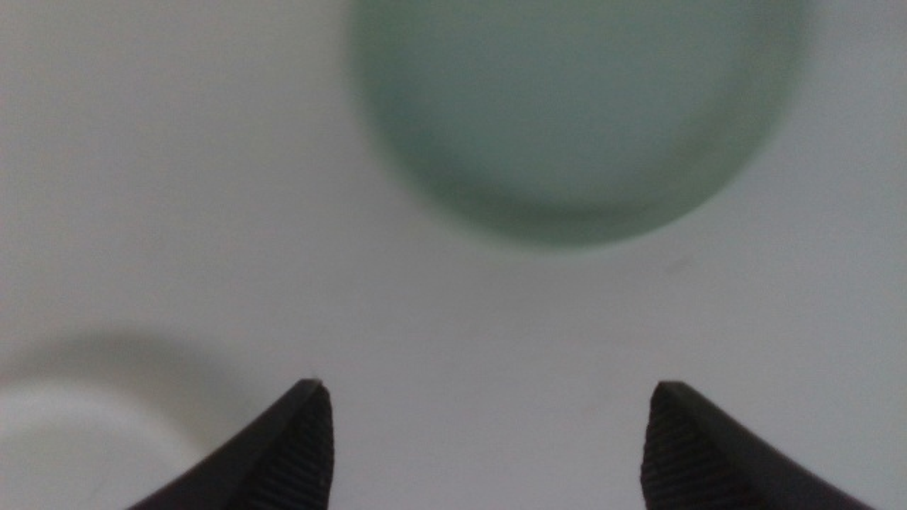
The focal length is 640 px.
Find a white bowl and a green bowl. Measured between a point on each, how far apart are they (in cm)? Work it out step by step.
White bowl: pixel (58, 439), depth ≈ 28.4 cm
Green bowl: pixel (581, 115), depth ≈ 28.5 cm
Gap in the image plane ≈ 27.2 cm
Depth gap = 28.5 - 28.4 = 0.1 cm
Straight-line distance = sqrt(gap in the image plane^2 + depth gap^2) = sqrt(27.2^2 + 0.1^2) = 27.2 cm
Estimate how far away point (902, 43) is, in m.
0.28
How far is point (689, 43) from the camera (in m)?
0.28
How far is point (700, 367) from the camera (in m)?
0.27
